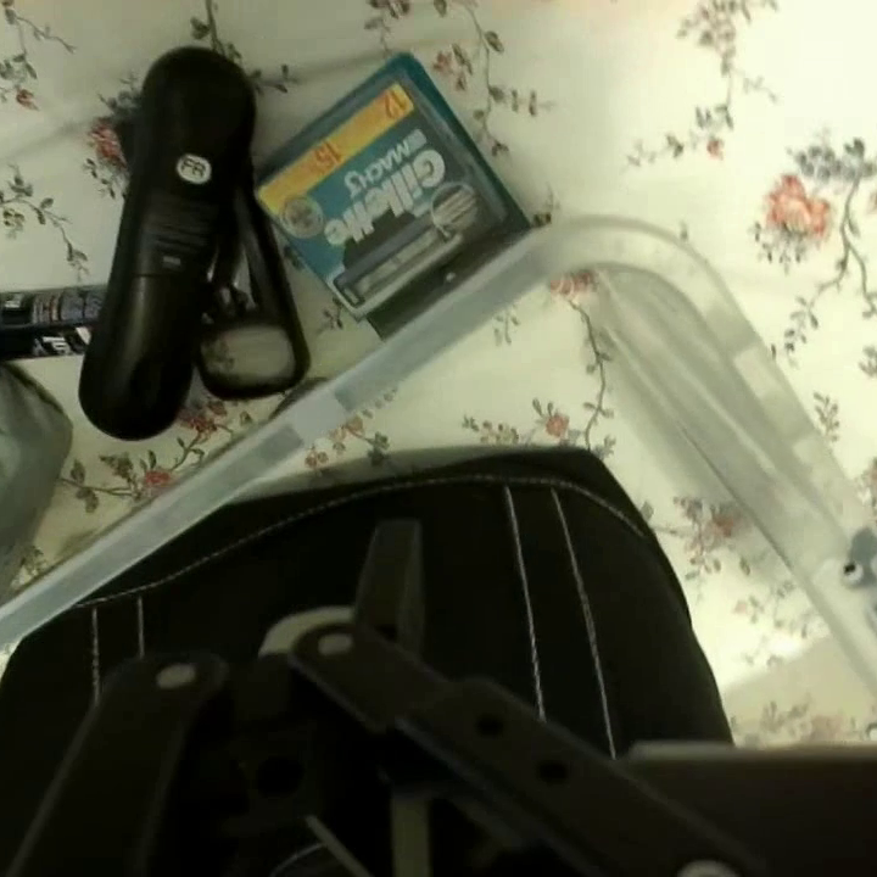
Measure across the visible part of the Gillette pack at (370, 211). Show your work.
True span ≈ 10.0 cm
Edge pixels: (304, 262), (468, 136)
Span in pixels = √((468 − 304)² + (262 − 136)²) = 207 px
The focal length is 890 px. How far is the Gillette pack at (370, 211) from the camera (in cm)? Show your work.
Distance = focal length × true span / span in pixels = 890 × 10.0 / 207 = 43.0 cm
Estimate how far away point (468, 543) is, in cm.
43.6
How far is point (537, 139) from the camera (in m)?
0.44
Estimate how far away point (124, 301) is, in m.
0.43
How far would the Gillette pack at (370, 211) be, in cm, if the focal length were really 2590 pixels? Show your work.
Distance = focal length × true span / span in pixels = 2590 × 10.0 / 207 = 125.1 cm
